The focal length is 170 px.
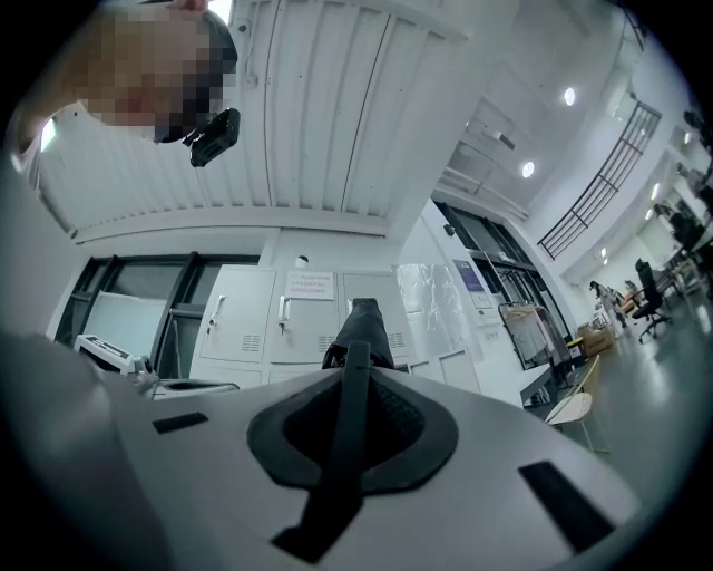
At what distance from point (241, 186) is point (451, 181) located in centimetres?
402.3

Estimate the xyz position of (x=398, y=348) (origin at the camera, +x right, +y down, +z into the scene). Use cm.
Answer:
(16.6, 26.6, 67.0)

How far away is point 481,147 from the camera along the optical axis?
2591mm

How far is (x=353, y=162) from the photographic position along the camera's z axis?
1253mm

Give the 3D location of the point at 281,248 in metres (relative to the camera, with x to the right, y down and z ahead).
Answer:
(-0.678, -0.323, 1.384)

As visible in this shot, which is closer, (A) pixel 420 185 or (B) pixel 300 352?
(B) pixel 300 352

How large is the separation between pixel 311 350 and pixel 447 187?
4303 millimetres

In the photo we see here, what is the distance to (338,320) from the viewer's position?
681 mm

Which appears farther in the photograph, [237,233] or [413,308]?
[237,233]

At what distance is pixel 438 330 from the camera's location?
80.5 centimetres

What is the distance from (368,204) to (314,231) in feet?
1.992

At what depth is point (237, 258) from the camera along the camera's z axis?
154.3cm

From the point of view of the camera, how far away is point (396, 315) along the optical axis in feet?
2.484

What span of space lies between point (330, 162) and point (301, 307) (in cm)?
127.0

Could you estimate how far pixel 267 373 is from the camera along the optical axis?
509 millimetres

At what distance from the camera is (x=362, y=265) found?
4.814 feet

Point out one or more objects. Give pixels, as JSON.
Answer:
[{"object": "umbrella", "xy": [362, 329]}]

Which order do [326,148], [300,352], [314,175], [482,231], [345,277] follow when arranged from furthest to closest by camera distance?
[482,231] > [314,175] > [326,148] > [345,277] > [300,352]
